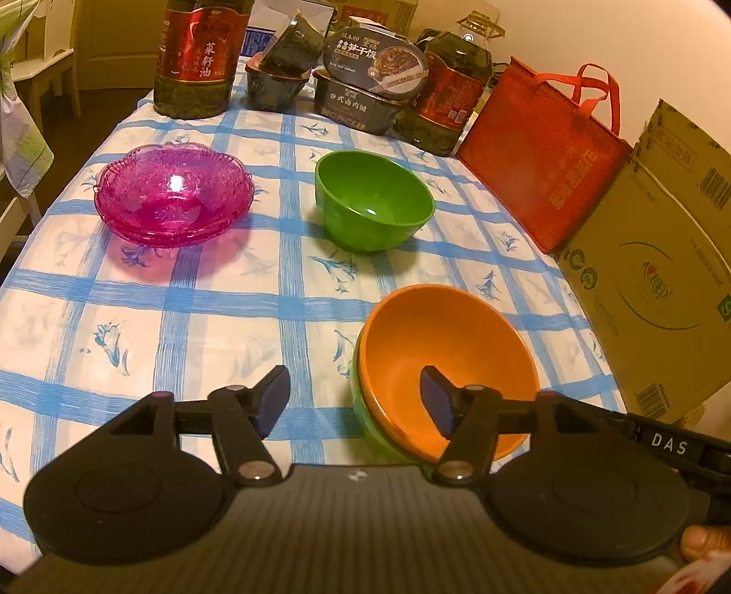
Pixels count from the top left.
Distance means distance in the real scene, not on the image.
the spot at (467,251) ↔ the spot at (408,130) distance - 35.8 centimeters
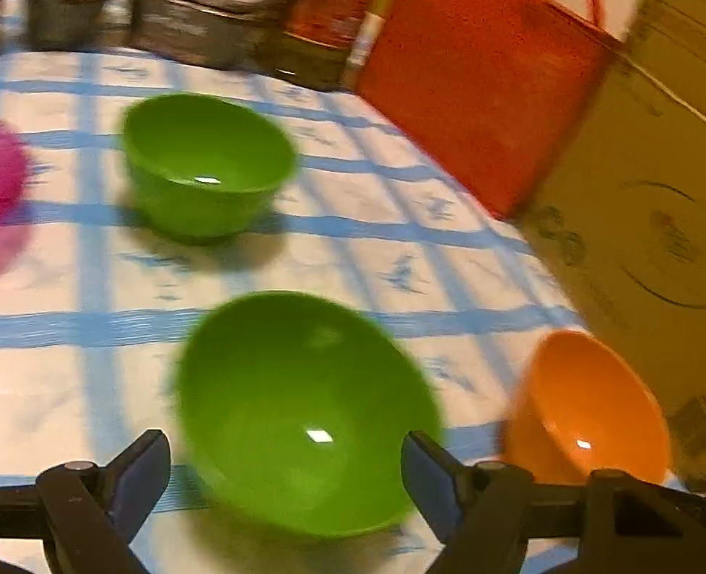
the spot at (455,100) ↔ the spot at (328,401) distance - 50.1 centimeters
